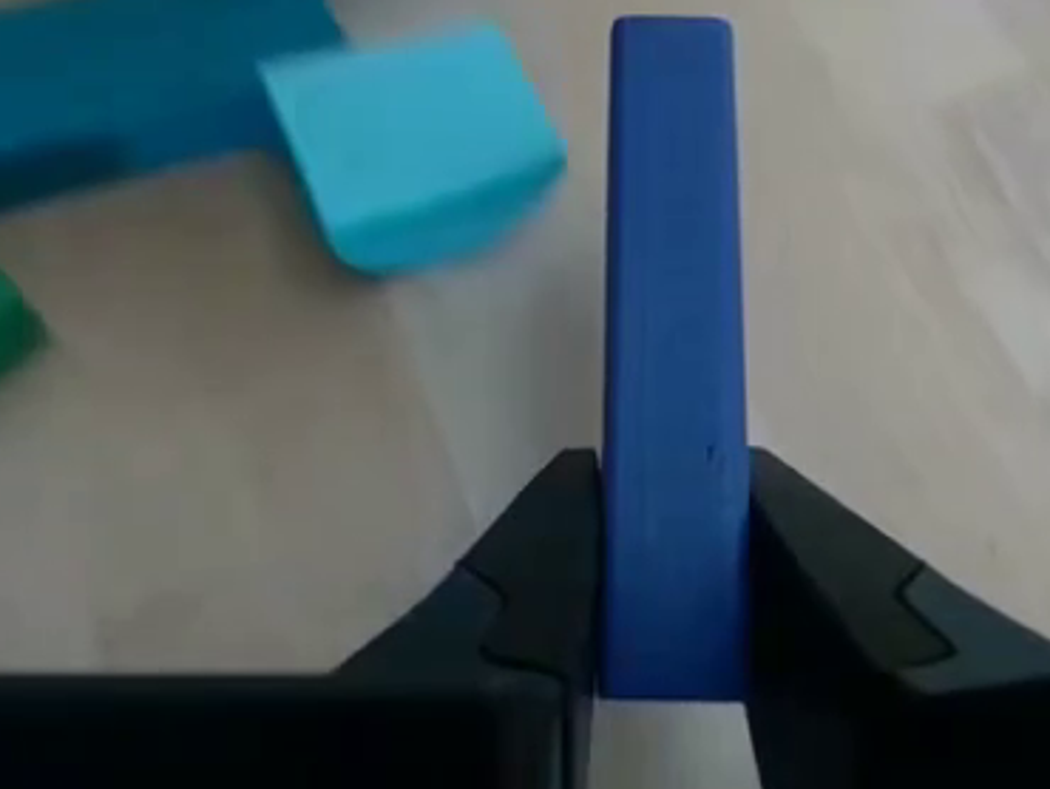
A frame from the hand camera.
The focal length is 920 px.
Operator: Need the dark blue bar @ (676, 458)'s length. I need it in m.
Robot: 0.074 m.
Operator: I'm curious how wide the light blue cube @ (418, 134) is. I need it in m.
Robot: 0.036 m.
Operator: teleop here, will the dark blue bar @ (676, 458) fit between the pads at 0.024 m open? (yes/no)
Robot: Yes.
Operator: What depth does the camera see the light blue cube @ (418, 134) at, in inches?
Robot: 5.1 in.
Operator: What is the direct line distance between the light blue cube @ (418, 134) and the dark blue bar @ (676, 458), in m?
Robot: 0.064 m.
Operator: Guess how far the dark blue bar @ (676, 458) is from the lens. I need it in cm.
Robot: 9.0 cm.
